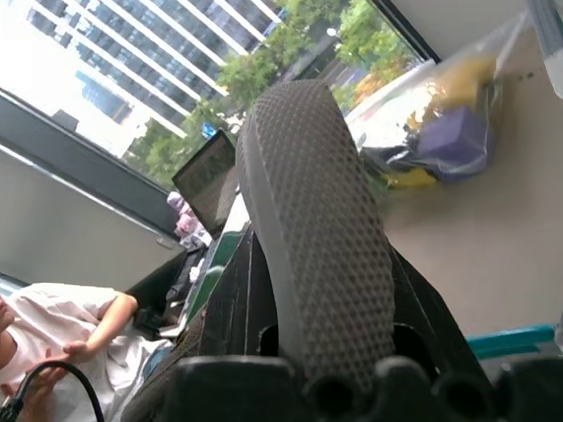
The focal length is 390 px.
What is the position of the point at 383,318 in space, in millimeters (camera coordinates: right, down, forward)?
(17, 18, 66)

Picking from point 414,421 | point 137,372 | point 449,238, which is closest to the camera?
point 414,421

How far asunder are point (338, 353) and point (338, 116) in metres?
0.042

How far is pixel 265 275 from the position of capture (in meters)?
0.072

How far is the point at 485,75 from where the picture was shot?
16.52 inches

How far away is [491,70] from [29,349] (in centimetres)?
112.4

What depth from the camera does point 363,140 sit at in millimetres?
472

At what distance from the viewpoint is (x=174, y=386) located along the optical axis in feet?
0.167

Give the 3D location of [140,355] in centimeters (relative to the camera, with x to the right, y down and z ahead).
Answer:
(-39.2, 40.3, 108.4)

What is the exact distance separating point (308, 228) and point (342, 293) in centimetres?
1.2

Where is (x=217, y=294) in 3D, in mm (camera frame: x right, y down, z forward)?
(-12, 16, 73)

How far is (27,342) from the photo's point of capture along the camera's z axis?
0.965 metres

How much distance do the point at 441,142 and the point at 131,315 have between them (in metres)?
1.040

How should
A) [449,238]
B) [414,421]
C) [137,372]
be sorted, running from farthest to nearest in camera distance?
[137,372] > [449,238] > [414,421]

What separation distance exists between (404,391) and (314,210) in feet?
0.098

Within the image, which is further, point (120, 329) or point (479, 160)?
point (120, 329)

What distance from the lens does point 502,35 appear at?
0.473 m

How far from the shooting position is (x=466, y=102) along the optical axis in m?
0.400

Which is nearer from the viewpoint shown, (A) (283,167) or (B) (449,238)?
(A) (283,167)

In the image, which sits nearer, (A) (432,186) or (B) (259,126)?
(B) (259,126)

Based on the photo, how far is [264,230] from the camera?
6.7 cm

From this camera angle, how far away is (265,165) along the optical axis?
2.63 inches
